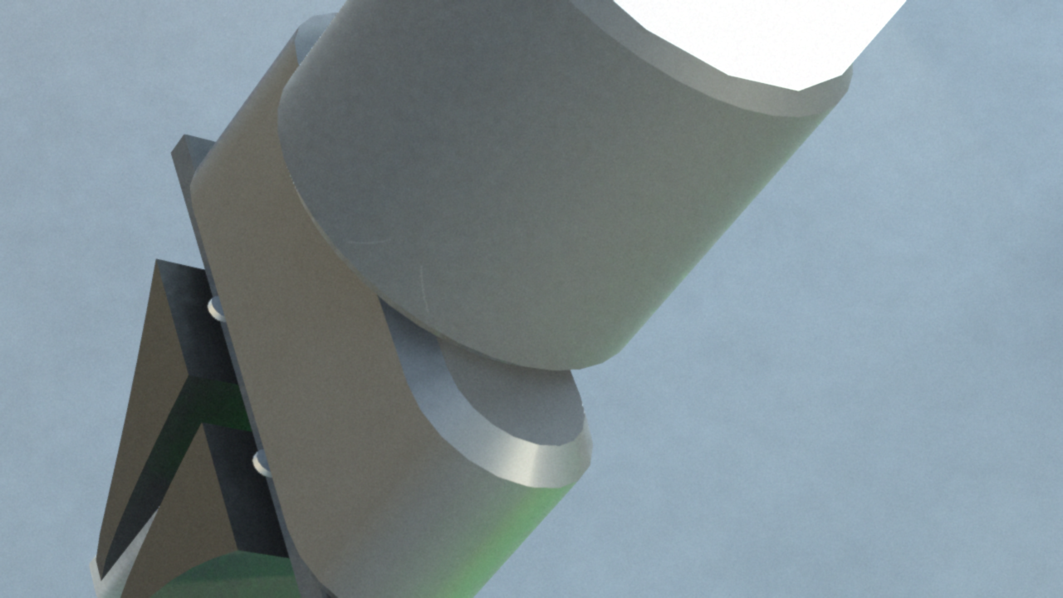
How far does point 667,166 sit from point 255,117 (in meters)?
0.097

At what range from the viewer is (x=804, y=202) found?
7.657ft

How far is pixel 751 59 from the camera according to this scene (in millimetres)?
414

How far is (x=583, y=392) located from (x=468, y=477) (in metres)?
1.746

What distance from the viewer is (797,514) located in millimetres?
2101

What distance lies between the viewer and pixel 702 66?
41.4 centimetres

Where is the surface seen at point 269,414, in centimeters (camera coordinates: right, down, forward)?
(-4.2, 1.9, 47.1)

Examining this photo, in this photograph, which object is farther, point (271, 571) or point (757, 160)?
point (271, 571)

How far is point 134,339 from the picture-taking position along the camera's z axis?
2.216 metres

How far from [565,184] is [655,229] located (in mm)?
17

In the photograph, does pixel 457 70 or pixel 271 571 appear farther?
pixel 271 571

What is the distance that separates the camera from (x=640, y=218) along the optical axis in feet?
1.409

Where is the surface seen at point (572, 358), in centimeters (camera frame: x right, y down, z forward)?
(0.6, 0.9, 45.2)

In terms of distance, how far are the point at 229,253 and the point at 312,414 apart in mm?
43

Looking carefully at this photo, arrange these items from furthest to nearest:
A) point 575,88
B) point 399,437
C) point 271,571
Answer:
1. point 271,571
2. point 399,437
3. point 575,88

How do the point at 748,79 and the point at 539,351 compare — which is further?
the point at 539,351

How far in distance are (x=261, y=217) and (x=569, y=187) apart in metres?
0.079

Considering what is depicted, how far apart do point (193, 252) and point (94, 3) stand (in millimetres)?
322

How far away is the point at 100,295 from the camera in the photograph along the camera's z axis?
7.379ft

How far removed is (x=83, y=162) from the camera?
7.729 feet

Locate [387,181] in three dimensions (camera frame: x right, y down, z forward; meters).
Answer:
(-0.021, -0.017, 0.433)

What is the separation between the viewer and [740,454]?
7.025ft

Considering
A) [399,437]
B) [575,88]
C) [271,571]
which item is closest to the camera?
[575,88]
